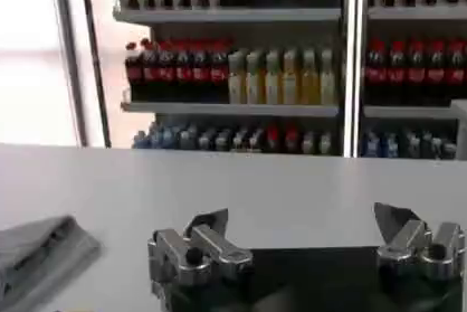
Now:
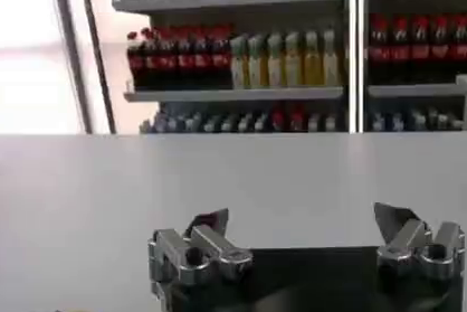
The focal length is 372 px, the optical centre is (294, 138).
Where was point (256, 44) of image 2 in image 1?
[254, 60]
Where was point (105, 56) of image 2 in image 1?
[103, 65]
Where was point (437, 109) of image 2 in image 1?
[431, 131]
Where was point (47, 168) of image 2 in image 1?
[38, 181]
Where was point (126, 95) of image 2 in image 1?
[122, 105]
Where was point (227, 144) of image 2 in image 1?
[220, 164]
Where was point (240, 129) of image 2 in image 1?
[235, 143]
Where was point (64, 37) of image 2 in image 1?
[63, 44]
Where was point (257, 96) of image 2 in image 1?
[253, 112]
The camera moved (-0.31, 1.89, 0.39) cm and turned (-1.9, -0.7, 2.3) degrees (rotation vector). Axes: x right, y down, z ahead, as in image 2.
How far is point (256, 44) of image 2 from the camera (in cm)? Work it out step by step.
Same point in image 1: (254, 60)
Lens distortion: small
Corrected for the turn = (254, 60) rotated by (1.9, 0.7, -2.3) degrees = (255, 49)
Parallax in y = 49 − 44 = 5 px, too small to triangulate
Estimated depth ≈ 142.2 cm
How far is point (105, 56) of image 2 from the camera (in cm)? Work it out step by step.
Same point in image 1: (103, 65)
Lens distortion: small
Corrected for the turn = (103, 65) rotated by (1.9, 0.7, -2.3) degrees = (104, 60)
Parallax in y = 60 − 56 = 4 px, too small to triangulate
Estimated depth ≈ 215.1 cm
